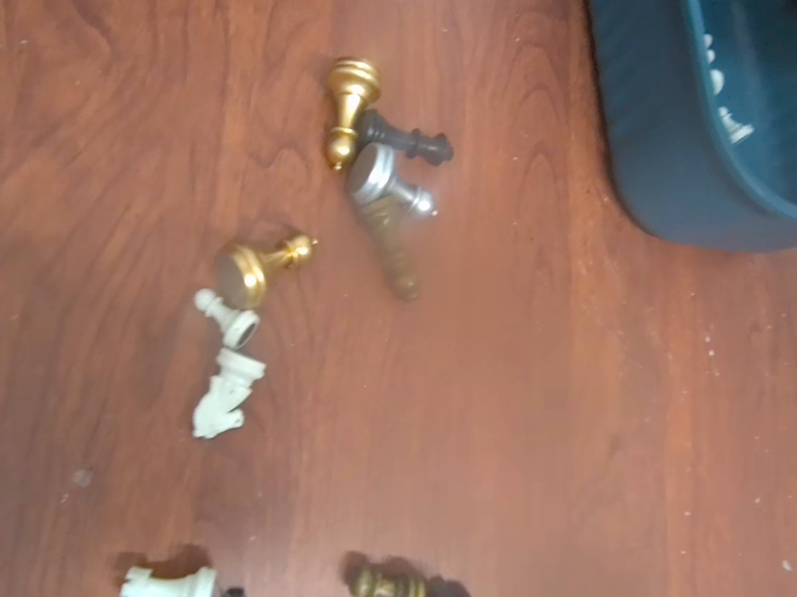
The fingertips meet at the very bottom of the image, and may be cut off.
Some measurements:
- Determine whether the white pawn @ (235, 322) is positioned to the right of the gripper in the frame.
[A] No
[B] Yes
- A
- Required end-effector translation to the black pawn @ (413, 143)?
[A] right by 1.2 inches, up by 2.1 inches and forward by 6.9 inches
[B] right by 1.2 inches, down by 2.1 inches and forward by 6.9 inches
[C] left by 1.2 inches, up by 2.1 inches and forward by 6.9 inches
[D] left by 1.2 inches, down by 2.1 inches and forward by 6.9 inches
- A
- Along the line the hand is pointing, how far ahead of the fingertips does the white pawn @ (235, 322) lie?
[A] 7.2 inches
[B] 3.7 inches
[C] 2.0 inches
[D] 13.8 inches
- B
